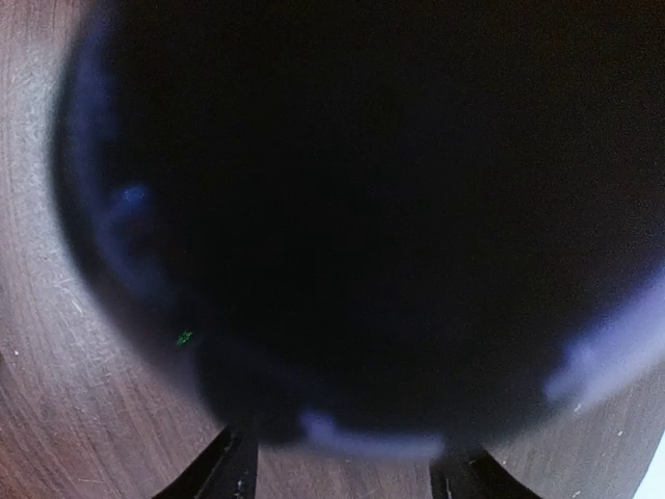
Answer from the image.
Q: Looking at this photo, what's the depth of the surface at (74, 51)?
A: around 3.3 in
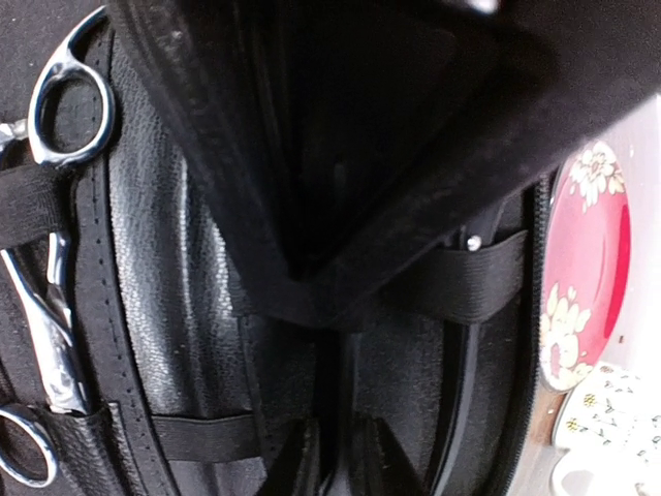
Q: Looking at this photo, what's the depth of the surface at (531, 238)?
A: around 3.2 in
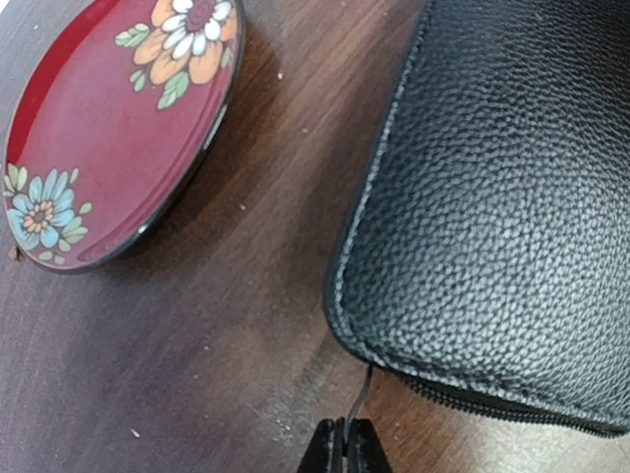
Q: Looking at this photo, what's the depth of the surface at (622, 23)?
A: around 3.4 in
